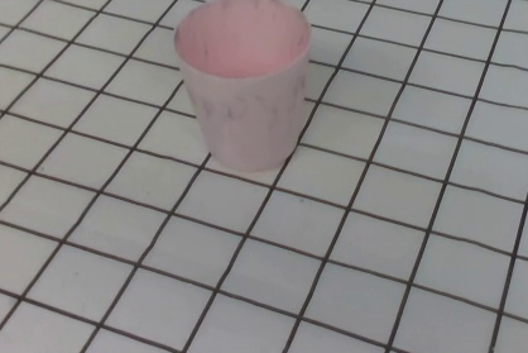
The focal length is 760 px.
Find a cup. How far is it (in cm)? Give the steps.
Pixel: (241, 44)
Edges: (186, 83), (303, 83)
Apparent size = 303 - 186 = 117 px
Actual size ~ 6.7 cm
Depth = focal length * actual size / apparent size = 760 * 6.7 / 117 = 43.5 cm
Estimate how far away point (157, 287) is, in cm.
42.9
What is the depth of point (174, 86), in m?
0.54
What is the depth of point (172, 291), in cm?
42.8
